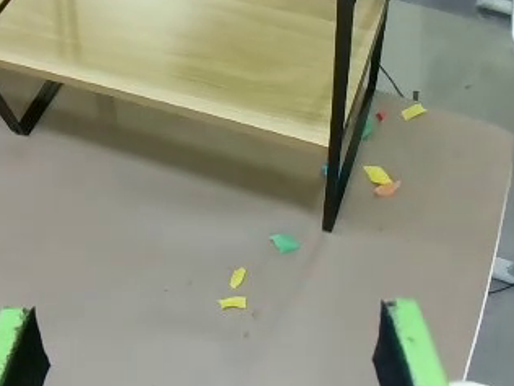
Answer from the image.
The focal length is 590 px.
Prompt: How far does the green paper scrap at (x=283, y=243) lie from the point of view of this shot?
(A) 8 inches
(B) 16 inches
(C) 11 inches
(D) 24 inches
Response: D

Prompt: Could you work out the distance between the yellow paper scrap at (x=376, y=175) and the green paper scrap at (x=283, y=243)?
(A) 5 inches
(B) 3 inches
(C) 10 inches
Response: A

